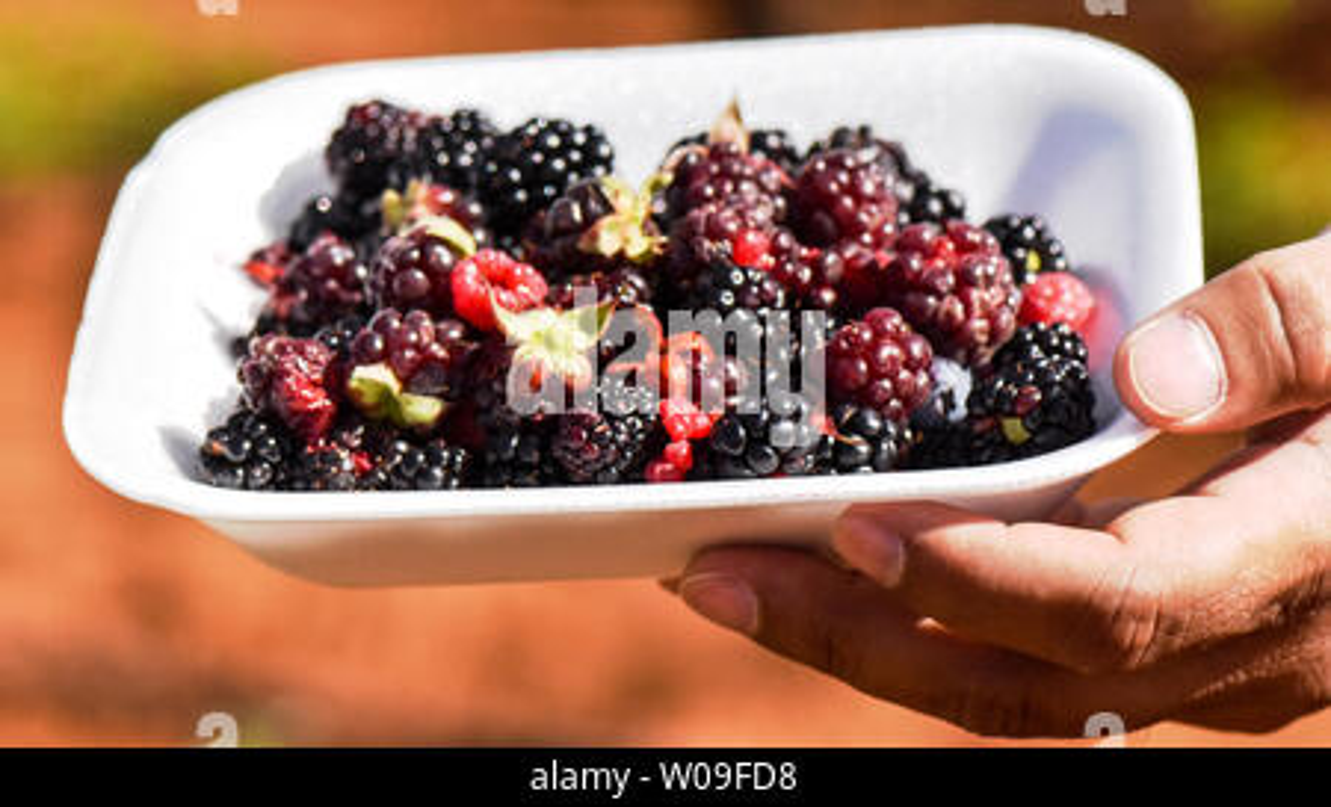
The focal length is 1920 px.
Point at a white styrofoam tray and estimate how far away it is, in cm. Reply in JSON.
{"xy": [643, 99], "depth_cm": 36.1}
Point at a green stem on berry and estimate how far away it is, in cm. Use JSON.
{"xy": [391, 397], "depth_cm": 30.0}
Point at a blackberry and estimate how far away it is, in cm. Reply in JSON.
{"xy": [953, 288], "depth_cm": 30.7}
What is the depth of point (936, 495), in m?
0.285
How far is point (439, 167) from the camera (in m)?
0.340
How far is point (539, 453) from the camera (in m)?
0.296
